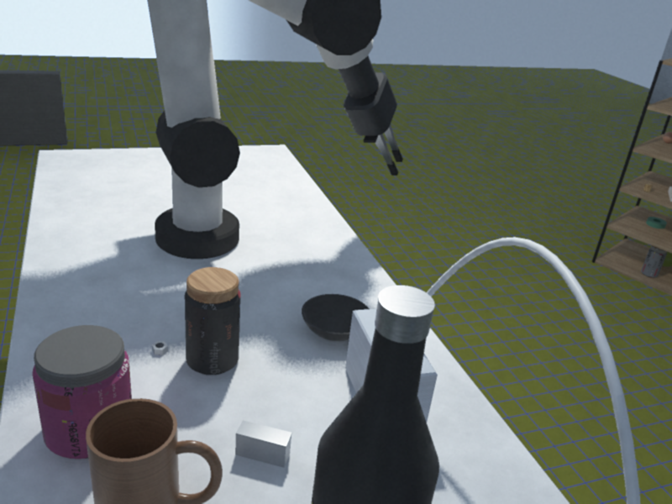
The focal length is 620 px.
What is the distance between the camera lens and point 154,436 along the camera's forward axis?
538mm

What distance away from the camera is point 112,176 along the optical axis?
1.182m

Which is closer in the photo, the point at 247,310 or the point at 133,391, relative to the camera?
the point at 133,391

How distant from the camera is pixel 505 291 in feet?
7.209

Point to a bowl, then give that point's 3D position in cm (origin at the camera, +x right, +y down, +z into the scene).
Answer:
(331, 315), at (-0.6, 8.5, 83.6)

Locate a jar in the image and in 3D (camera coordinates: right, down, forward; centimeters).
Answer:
(212, 320), at (-13.4, 7.4, 67.3)

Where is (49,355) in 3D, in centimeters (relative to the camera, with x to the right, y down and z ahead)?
(-25.9, 9.4, 56.3)

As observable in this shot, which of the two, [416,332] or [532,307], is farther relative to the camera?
[532,307]

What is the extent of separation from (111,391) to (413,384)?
0.339 m

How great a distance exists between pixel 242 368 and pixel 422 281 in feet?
4.998

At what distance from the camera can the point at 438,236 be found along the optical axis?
252.9cm

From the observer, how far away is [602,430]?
63.69 inches

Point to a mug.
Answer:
(150,471)

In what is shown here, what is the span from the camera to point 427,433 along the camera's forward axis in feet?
1.216

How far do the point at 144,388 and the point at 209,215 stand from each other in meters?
0.328

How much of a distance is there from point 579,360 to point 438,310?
452 mm

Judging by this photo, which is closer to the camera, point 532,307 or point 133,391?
point 133,391

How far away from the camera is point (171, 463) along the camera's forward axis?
49.7 cm

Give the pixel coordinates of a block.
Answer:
[263, 443]

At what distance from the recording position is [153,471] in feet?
1.573

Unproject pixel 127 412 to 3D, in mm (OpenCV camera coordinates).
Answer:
(-175, 134, 523)
